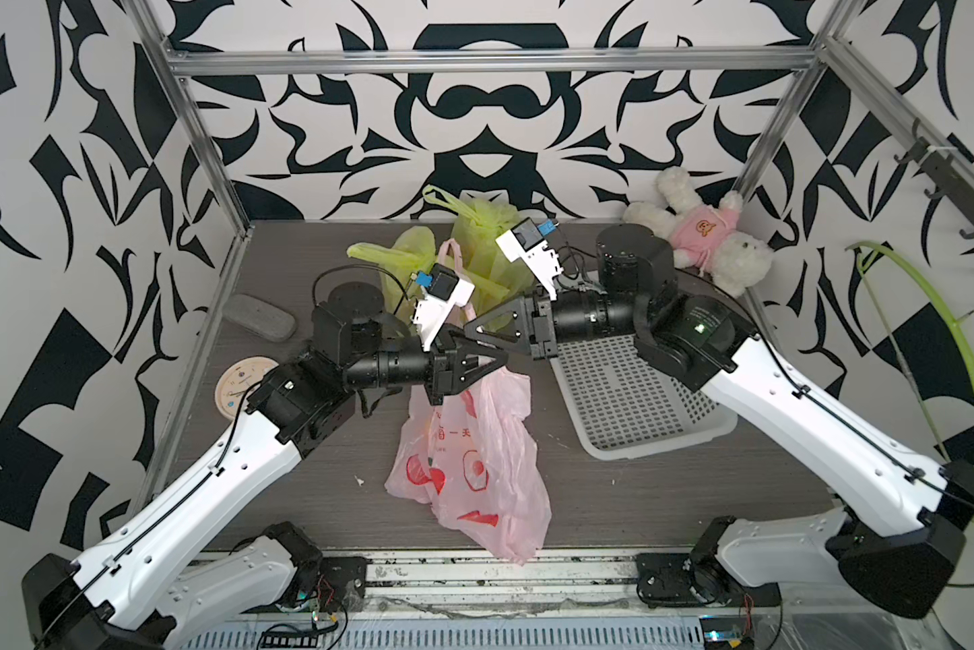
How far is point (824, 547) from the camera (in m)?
0.49
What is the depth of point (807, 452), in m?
0.44
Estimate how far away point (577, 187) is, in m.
1.21
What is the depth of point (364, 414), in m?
0.58
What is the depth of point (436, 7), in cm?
88.8
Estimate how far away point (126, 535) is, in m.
0.41
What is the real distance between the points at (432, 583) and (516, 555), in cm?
17.9
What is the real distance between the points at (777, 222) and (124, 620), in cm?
121.4
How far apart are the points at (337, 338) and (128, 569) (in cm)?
23.8
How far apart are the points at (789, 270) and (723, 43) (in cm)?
46.9
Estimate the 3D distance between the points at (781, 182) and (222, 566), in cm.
117.9
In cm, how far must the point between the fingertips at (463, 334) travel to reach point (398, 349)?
7.5
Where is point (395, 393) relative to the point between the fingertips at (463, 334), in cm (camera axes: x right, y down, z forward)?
-8.2, 7.5, 3.2
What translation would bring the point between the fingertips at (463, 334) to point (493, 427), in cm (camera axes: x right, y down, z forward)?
3.6, 12.0, 4.7
